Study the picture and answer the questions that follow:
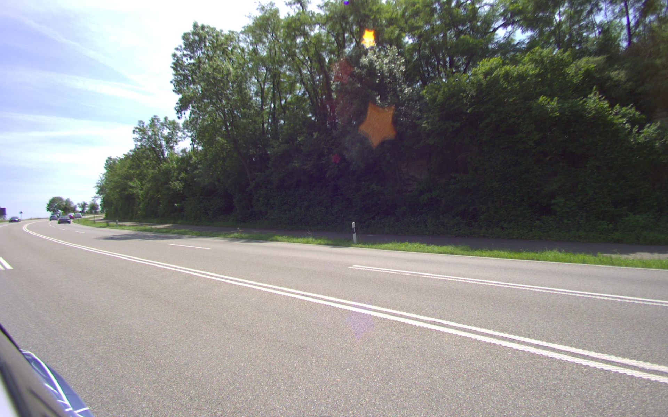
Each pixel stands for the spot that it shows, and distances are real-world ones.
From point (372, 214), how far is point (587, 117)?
42.9 ft

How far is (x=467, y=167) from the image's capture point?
19533mm

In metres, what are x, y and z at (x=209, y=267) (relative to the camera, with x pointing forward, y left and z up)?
(9.94, 3.42, -1.67)

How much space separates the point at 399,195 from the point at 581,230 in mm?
11691

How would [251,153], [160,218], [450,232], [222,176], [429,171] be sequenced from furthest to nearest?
[160,218], [222,176], [251,153], [429,171], [450,232]

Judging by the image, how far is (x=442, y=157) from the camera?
2396 cm

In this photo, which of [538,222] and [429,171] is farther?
[429,171]

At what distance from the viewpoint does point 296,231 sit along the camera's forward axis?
27.8m

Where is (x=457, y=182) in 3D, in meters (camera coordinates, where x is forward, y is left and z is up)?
(19.51, -7.23, 1.35)

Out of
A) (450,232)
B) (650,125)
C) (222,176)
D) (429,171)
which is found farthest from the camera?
(222,176)

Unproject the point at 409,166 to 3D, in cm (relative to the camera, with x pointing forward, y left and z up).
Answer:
(2435, -567, 276)

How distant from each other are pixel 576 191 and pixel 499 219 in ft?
11.6

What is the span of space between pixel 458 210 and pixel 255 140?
21.7 m

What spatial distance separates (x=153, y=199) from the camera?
56.2m

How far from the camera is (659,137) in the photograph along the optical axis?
1453 cm

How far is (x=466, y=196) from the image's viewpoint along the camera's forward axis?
69.9 feet

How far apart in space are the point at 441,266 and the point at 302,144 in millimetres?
20006

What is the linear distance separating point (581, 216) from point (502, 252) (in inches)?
265

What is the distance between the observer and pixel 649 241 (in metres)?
13.7

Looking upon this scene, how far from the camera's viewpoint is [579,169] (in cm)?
1644

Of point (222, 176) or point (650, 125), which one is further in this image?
point (222, 176)

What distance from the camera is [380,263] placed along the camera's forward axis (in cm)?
994

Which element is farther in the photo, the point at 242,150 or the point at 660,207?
the point at 242,150
